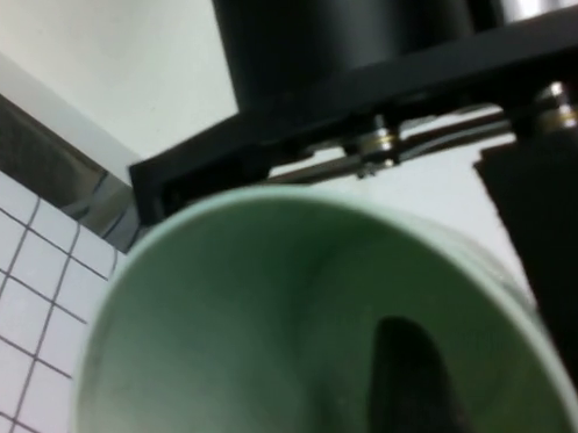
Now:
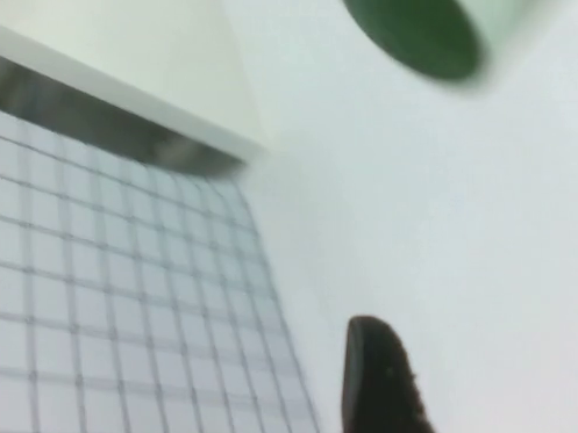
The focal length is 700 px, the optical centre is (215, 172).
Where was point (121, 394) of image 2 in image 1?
out of view
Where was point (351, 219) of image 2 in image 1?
out of view
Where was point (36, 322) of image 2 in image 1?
out of view
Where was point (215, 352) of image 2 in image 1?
out of view
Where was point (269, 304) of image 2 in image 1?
out of view
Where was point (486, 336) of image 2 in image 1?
out of view
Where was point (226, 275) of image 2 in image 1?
out of view
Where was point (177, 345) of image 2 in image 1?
out of view
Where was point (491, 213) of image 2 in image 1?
out of view
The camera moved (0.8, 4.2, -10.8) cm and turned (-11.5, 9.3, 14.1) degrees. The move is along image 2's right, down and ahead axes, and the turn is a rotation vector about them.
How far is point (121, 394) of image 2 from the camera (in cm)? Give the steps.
Same point in image 1: out of view, so can't triangulate
Depth: about 52.6 cm
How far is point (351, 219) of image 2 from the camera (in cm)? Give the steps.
Same point in image 1: out of view, so can't triangulate
Depth: about 68.4 cm
